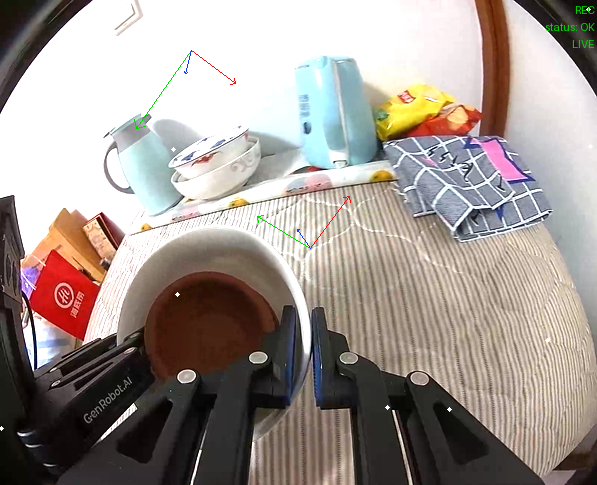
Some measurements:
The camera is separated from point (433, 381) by 6.0 cm.
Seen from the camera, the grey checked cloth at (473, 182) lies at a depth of 26.2 cm.
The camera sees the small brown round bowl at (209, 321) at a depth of 11.5 cm.
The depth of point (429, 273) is 24.0 cm.
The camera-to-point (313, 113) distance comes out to 31.8 cm.
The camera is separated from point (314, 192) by 37.0 cm.
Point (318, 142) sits 35.2 cm from the camera.
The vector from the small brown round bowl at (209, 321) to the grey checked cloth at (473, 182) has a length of 36.8 cm.
